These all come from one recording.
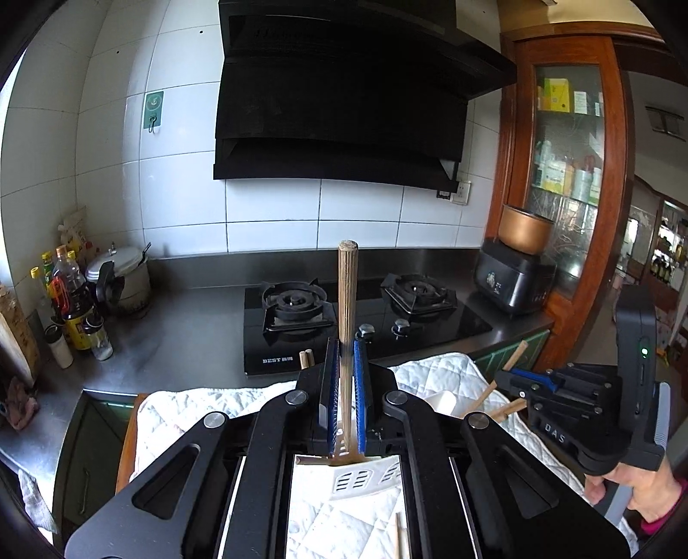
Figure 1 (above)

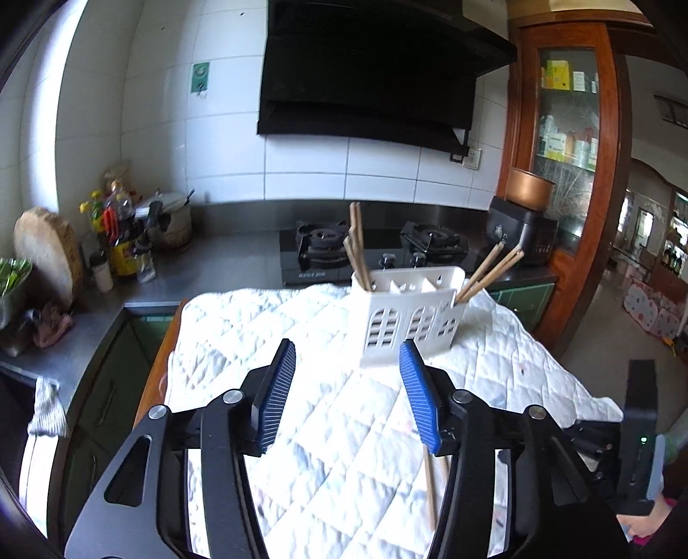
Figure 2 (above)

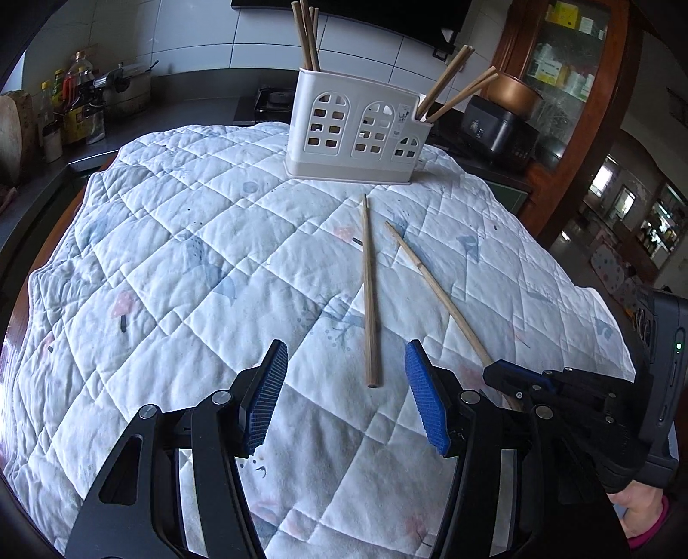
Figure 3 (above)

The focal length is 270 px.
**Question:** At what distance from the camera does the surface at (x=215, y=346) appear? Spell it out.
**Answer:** Fifteen centimetres

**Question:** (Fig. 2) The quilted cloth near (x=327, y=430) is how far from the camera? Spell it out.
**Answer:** Thirty centimetres

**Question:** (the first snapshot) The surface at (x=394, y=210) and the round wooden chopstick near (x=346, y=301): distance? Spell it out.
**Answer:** Ninety-five centimetres

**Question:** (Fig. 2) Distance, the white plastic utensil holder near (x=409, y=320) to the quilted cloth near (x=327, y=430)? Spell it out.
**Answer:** Nineteen centimetres

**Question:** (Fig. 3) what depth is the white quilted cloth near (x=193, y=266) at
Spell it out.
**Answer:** Nineteen centimetres

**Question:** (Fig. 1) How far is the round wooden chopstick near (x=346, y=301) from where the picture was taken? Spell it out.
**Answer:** Eleven centimetres

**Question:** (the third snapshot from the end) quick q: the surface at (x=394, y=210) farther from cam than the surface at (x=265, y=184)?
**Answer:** Yes

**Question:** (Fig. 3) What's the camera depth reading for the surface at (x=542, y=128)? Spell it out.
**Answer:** Eighty-two centimetres

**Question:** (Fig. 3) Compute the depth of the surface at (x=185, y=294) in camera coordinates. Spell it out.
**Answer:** Seventeen centimetres

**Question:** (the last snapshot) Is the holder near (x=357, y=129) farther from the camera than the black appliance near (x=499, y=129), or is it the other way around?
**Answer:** The black appliance

